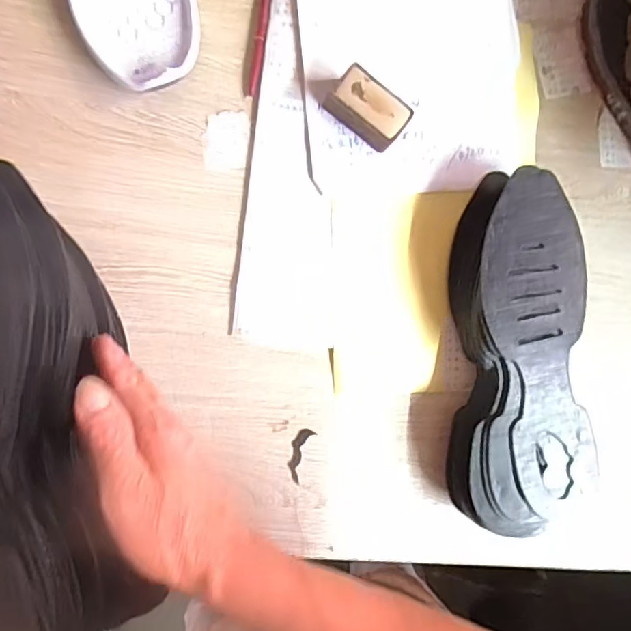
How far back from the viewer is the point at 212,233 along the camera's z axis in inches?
17.94

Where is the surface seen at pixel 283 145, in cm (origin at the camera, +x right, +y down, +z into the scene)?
(-2.8, -15.0, 46.3)

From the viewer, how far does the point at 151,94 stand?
0.45m

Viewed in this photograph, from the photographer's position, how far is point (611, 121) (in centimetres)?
51.8

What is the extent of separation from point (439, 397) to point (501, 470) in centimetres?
8.1

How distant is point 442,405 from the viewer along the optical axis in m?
0.48

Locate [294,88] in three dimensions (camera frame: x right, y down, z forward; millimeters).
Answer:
(-18, -201, 463)

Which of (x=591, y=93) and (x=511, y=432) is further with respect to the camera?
(x=591, y=93)

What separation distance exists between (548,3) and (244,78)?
31.6 centimetres

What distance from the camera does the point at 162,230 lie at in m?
0.45

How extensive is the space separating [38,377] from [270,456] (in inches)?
8.41

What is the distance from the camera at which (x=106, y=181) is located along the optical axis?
446 mm

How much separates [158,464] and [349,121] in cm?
31.9

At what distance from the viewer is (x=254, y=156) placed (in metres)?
0.46

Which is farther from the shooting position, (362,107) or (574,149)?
(574,149)

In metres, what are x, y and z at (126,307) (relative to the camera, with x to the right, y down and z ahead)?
(-0.159, -0.007, 0.440)

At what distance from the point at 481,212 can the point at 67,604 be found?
1.374 feet

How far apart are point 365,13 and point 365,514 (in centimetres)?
45.0

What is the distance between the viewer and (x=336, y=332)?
1.519 feet

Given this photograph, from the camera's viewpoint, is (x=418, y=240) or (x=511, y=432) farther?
(x=418, y=240)

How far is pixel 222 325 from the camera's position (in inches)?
17.90
